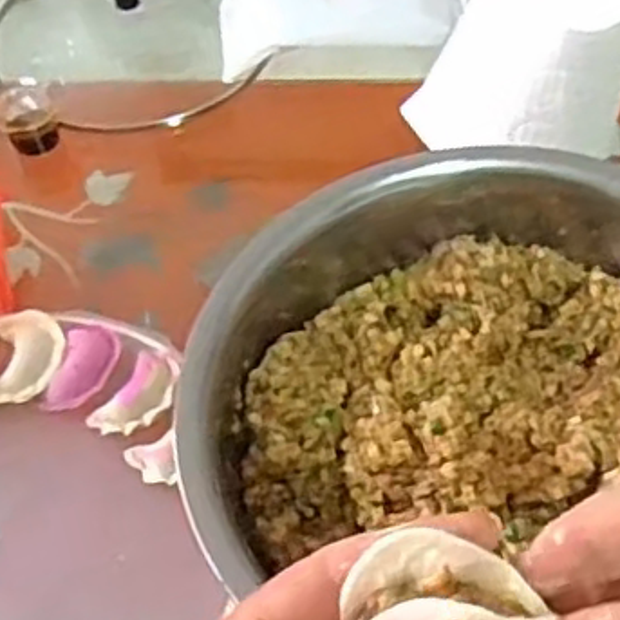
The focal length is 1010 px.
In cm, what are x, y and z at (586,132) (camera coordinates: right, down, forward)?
(16.0, -10.3, 57.6)

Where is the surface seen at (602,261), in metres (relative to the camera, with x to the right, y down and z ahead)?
(0.158, -0.026, 0.536)

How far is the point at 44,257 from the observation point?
83.1 centimetres

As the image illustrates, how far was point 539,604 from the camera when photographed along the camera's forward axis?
26.2 cm

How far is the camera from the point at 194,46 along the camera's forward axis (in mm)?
712

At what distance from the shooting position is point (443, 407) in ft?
1.504

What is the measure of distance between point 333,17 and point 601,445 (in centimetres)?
35.3

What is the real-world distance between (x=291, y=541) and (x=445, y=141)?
1.024ft

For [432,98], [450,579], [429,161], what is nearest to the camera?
[450,579]

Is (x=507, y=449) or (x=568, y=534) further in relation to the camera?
(x=507, y=449)

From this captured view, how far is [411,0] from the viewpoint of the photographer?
0.669 meters

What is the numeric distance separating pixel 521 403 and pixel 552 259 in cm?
9.1

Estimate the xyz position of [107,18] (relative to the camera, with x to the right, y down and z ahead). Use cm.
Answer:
(-14.0, -20.2, 72.0)

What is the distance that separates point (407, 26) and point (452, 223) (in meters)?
0.188

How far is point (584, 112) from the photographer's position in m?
0.567

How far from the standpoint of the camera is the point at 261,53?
679 millimetres

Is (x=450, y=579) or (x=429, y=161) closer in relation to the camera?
(x=450, y=579)

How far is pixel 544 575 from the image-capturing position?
26.3 centimetres

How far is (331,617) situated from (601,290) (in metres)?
0.302

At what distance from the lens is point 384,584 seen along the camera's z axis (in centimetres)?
26.5

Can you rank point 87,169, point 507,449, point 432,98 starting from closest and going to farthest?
point 507,449 < point 432,98 < point 87,169

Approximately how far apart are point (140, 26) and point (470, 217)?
0.999 ft

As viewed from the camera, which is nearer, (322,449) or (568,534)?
(568,534)
